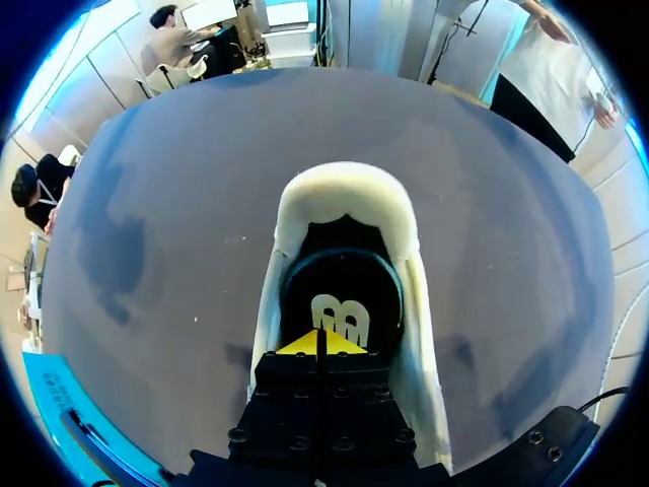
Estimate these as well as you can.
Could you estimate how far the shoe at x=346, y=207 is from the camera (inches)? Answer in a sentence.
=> The shoe at x=346, y=207 has a depth from the camera of 2.6 in.
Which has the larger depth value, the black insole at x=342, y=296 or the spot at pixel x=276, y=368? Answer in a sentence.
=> Measured from the camera, the farther of the black insole at x=342, y=296 and the spot at pixel x=276, y=368 is the black insole at x=342, y=296.
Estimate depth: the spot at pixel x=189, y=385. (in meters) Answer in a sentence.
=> The distance from the camera to the spot at pixel x=189, y=385 is 0.142 m.
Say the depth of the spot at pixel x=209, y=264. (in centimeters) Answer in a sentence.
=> The camera sees the spot at pixel x=209, y=264 at a depth of 17.6 cm.
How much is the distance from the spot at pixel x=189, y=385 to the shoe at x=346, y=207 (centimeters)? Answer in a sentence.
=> The distance of the spot at pixel x=189, y=385 from the shoe at x=346, y=207 is about 20.9 cm.
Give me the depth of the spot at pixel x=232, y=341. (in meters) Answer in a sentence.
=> The camera sees the spot at pixel x=232, y=341 at a depth of 0.156 m.
